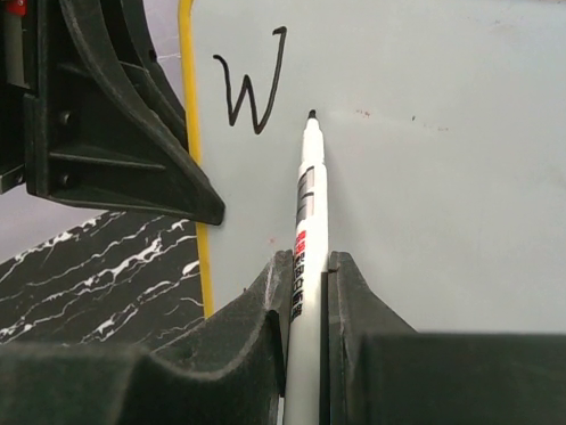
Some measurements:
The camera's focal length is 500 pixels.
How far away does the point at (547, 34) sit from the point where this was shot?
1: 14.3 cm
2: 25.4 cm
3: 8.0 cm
1
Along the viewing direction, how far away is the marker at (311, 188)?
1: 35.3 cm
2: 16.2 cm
2
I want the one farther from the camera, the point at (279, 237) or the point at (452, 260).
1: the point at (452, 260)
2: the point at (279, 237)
2
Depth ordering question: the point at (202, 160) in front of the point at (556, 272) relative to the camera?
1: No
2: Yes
1
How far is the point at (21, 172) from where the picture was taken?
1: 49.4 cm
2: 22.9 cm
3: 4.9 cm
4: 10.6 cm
2
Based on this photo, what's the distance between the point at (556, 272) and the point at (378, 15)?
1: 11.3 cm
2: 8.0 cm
1
